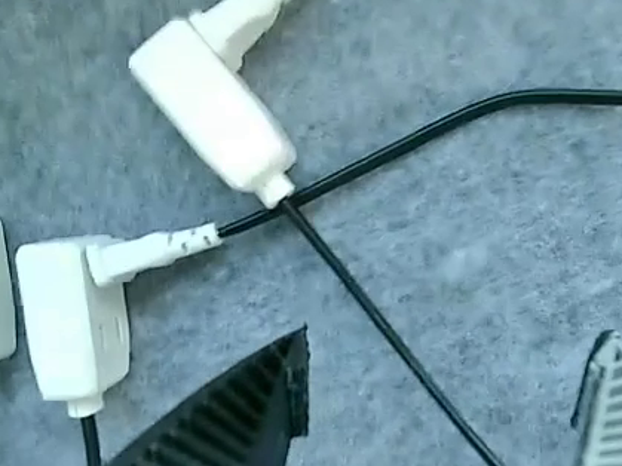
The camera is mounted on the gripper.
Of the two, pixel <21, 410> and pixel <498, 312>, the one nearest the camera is pixel <498, 312>.
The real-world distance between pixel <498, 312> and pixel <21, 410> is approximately 6.7 inches.
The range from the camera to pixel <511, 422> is 8.1 inches.
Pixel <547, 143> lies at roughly 7.8 inches from the camera.
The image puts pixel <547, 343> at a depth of 7.9 inches.
